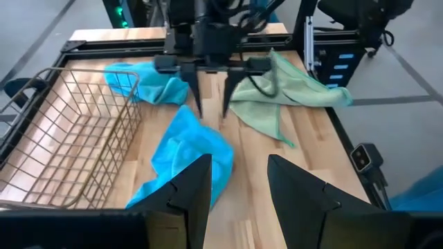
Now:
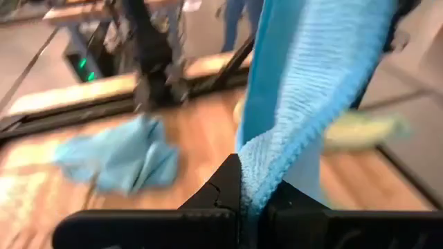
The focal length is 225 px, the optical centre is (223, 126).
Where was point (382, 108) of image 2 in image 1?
[386, 106]
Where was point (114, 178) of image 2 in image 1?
[144, 92]
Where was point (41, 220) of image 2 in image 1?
[94, 111]
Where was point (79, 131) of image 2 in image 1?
[122, 60]
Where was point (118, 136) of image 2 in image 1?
[149, 67]
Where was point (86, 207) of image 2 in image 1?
[125, 107]
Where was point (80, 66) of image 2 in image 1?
[117, 12]
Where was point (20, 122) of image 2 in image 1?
[77, 48]
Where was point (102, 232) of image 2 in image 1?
on the gripper
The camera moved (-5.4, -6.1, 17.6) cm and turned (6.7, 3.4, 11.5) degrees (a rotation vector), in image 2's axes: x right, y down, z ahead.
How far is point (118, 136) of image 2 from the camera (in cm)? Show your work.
In image 1: (149, 67)
Lens distortion: small
Corrected for the turn = (149, 67) rotated by (-6.7, -3.4, -11.5) degrees = (128, 110)
Shift in y = 110 - 136 = -26 px
Pixels from centre = 110 - 126 = -16 px
Depth = (focal length * move down - pixels from centre * move ahead) / shift = (225 * (-6.1) - (-16) * 17.6) / (-26) = (-1372.5 - (-281.6)) / (-26) = -1090.9 / (-26) = 42.0 cm
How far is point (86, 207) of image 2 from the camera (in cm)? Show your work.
In image 1: (125, 107)
Lens distortion: small
Corrected for the turn = (125, 107) rotated by (-6.7, -3.4, -11.5) degrees = (109, 155)
Shift in y = 155 - 207 = -52 px
Pixels from centre = 155 - 126 = 29 px
Depth = (focal length * move down - pixels from centre * move ahead) / shift = (225 * (-6.1) - 29 * 17.6) / (-52) = (-1372.5 - 510.4) / (-52) = -1882.9 / (-52) = 36.2 cm
